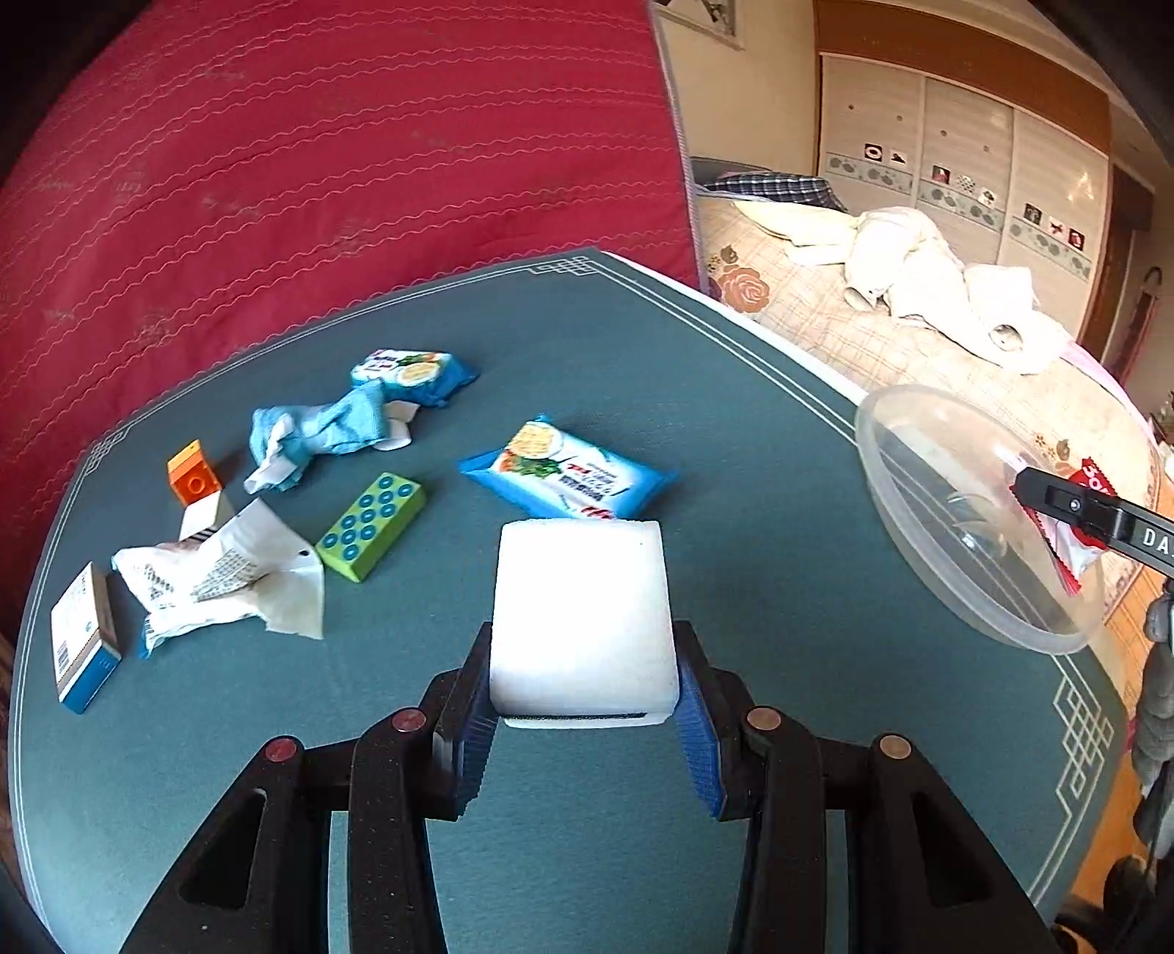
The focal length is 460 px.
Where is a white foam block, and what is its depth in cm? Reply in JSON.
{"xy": [584, 621], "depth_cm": 10.5}
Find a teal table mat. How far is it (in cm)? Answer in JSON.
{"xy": [734, 441], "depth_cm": 27.2}
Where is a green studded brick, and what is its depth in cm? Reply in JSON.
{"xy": [371, 525], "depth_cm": 20.9}
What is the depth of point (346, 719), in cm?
15.8
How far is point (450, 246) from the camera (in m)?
0.55
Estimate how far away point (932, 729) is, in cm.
14.3
